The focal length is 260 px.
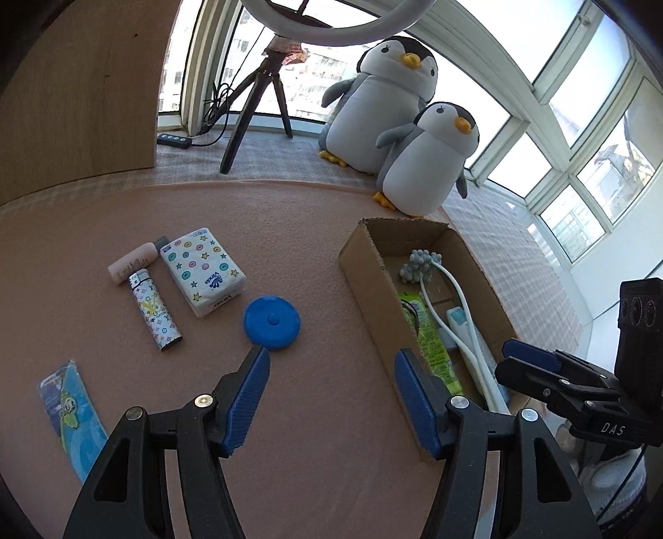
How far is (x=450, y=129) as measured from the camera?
11.47 inches

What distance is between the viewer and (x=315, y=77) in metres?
0.387

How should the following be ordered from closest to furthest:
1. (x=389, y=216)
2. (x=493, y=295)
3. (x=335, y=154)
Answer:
1. (x=493, y=295)
2. (x=389, y=216)
3. (x=335, y=154)

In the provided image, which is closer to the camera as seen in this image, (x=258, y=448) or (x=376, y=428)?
(x=258, y=448)

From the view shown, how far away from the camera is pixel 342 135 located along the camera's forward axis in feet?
1.310

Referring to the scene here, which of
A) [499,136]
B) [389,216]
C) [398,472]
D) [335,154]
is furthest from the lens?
[499,136]

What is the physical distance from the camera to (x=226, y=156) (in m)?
0.310

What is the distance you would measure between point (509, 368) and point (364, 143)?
40.5 centimetres

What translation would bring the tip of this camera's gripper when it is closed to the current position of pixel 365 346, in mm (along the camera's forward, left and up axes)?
(121, -33, -30)

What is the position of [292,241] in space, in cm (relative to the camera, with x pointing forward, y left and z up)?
(29.3, 4.7, 4.8)

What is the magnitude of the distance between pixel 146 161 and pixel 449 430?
426 millimetres

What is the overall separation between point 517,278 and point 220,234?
0.626m

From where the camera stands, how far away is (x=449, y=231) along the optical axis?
33.4 centimetres

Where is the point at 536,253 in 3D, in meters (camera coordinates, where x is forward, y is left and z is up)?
(0.717, -0.753, 0.107)

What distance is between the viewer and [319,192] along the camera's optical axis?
0.365 metres

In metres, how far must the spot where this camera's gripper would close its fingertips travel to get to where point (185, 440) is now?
0.088

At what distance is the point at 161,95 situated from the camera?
293 mm

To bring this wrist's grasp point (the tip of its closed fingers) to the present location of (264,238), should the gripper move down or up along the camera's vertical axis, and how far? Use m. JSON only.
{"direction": "up", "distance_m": 0.085}

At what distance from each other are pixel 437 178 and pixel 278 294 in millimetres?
293

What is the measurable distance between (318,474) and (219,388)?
14.8 cm

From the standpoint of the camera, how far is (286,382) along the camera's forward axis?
204 mm

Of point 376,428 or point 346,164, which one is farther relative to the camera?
point 346,164

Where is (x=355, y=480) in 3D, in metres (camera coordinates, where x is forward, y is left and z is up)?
(0.171, -0.019, -0.170)

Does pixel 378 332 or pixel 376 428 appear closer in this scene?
pixel 376 428

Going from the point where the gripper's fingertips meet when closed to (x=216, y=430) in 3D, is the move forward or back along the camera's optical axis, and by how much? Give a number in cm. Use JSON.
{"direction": "back", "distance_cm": 6.7}

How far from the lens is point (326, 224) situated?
333mm

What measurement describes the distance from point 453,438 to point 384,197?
39.8 cm
